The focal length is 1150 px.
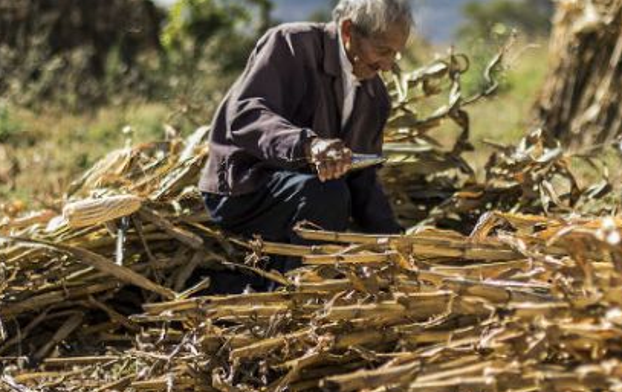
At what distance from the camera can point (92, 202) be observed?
383 centimetres

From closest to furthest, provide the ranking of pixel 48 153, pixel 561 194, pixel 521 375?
pixel 521 375 → pixel 561 194 → pixel 48 153

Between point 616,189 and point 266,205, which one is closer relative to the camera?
point 266,205

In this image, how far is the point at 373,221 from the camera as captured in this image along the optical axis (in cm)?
398

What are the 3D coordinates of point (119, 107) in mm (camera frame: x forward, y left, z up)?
(9725, 1624, 753)

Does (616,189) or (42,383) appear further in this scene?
(616,189)

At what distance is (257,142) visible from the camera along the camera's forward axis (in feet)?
12.0

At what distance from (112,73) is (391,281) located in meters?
8.01

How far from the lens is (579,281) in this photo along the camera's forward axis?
2359 millimetres

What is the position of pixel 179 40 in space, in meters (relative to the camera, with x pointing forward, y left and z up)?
(14.19, 1.63, 1.94)

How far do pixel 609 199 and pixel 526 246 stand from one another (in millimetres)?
2624

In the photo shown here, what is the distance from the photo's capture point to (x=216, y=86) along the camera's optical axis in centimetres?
1117

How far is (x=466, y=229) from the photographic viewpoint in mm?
4654

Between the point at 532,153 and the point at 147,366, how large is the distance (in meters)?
2.05

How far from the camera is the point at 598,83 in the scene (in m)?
7.77

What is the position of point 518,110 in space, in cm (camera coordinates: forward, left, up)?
(1031, -187, 77)

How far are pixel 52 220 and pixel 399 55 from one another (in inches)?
52.6

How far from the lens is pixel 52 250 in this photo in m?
3.84

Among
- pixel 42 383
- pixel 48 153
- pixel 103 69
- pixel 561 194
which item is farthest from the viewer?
pixel 103 69

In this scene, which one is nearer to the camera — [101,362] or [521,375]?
[521,375]

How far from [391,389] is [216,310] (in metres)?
0.65

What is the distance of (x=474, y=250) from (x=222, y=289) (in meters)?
1.42

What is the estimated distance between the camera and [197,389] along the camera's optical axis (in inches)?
123
